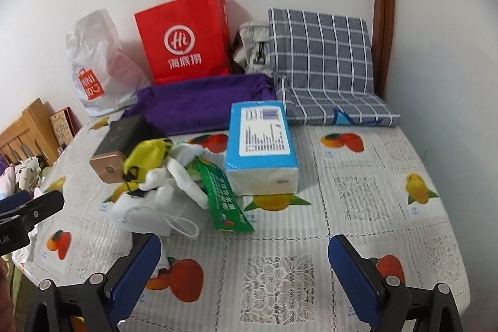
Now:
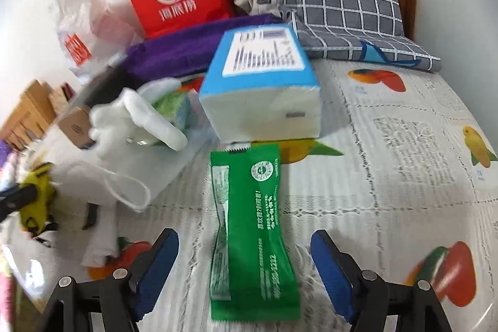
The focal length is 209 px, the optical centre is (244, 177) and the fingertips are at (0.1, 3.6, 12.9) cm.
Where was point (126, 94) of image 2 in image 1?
[172, 163]
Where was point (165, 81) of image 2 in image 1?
[192, 146]
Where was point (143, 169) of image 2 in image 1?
[190, 215]
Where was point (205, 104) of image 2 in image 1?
[229, 174]
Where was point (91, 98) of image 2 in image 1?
[124, 146]
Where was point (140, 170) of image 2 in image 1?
[189, 215]
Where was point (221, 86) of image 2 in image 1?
[239, 164]
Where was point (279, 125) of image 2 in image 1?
[272, 187]
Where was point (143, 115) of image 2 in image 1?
[185, 182]
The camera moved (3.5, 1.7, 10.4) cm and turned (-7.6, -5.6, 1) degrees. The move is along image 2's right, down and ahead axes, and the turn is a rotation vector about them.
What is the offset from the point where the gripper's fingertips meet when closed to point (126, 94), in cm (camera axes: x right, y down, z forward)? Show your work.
Same point in image 1: (172, 163)
Lens distortion: too large to triangulate
Estimated depth ≈ 15.1 cm
Right of the camera ≈ -10.3 cm
Down from the camera ≈ -7.2 cm
Offset = (right, down, depth) − fingertips = (-10.3, -7.2, 15.1) − (0.1, 3.6, 12.9) = (-10.4, -10.8, 2.2) cm
Is that point where the fingertips would close? no
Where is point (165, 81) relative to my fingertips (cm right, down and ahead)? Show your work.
Same point in image 1: (192, 146)
Lens distortion: too large to triangulate
Estimated depth ≈ 19.4 cm
Right of the camera ≈ -8.4 cm
Down from the camera ≈ -10.2 cm
Offset = (right, down, depth) − fingertips = (-8.4, -10.2, 19.4) − (0.1, 3.6, 12.9) = (-8.5, -13.8, 6.5) cm
Is that point where the fingertips would close? no
